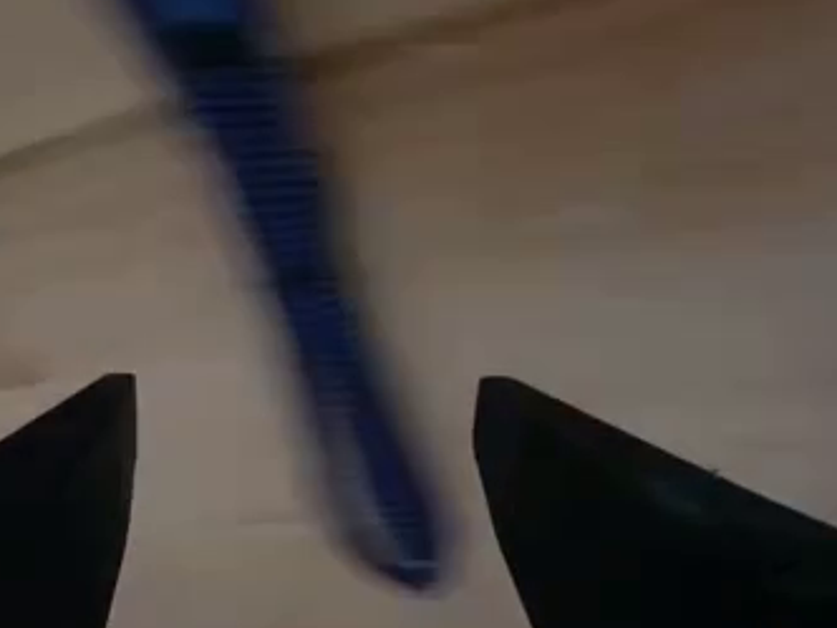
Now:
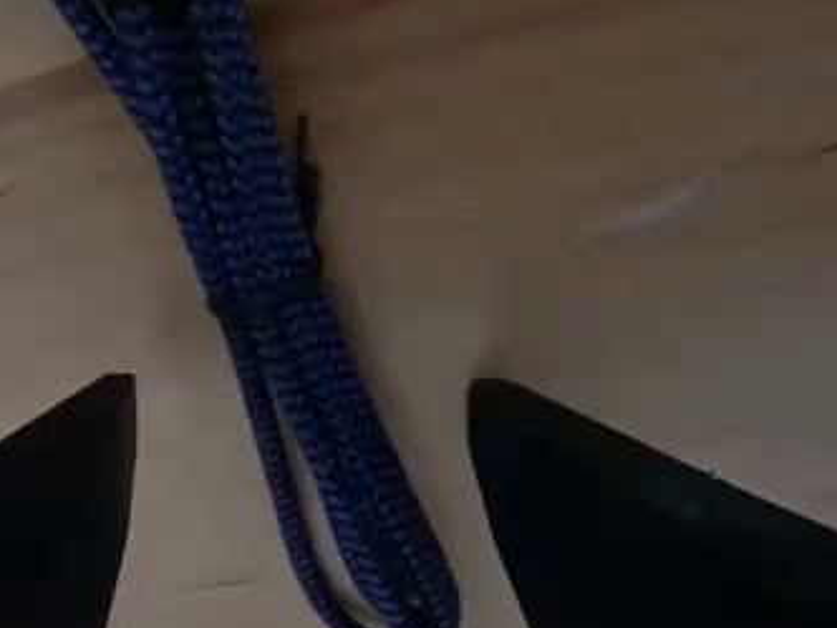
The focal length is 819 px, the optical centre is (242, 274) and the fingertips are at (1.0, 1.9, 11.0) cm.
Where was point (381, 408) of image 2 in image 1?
[394, 377]
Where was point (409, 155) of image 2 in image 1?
[411, 170]
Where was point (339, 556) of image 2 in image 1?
[359, 499]
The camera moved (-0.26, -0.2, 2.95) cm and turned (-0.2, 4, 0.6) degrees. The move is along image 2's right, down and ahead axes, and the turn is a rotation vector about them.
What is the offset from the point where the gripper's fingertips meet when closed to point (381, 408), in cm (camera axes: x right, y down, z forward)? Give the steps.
Same point in image 1: (394, 377)
Lens distortion: small
Corrected for the turn = (394, 377) rotated by (0.2, -4, -0.6) degrees = (337, 372)
Parallax in x = 337 - 381 = -44 px
Pixels from centre = 337 - 242 = 95 px
Depth = (focal length * move right - pixels from centre * move ahead) / parallax = (819 * (-0.26) - 95 * 2.95) / (-44) = (-212.94 - 280.25) / (-44) = -493.19 / (-44) = 11.2 cm
Right of the camera = (x - centre x) * depth / focal length = (381 - 242) * 11.2 / 819 = 1.9 cm
Down from the camera = (y - centre y) * depth / focal length = (408 - 274) * 11.2 / 819 = 1.8 cm
From the fingertips = (right, down, depth) - fingertips = (1.9, 1.8, 11.2) - (1.0, 1.9, 11.0) = (0.9, -0.1, 0.2) cm
Is that point where the fingertips would close? yes
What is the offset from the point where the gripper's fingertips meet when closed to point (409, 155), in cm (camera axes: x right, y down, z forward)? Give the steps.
Same point in image 1: (411, 170)
Lens distortion: small
Corrected for the turn = (411, 170) rotated by (0.2, -4, -0.6) degrees = (351, 167)
Parallax in x = 351 - 409 = -58 px
Pixels from centre = 351 - 242 = 109 px
Depth = (focal length * move right - pixels from centre * move ahead) / parallax = (819 * (-0.26) - 109 * 2.95) / (-58) = (-212.94 - 321.55) / (-58) = -534.49 / (-58) = 9.2 cm
Right of the camera = (x - centre x) * depth / focal length = (409 - 242) * 9.2 / 819 = 1.9 cm
Down from the camera = (y - centre y) * depth / focal length = (155 - 274) * 9.2 / 819 = -1.3 cm
From the fingertips = (right, down, depth) - fingertips = (1.9, -1.3, 9.2) - (1.0, 1.9, 11.0) = (0.9, -3.2, -1.8) cm
Is that point where the fingertips would close? no
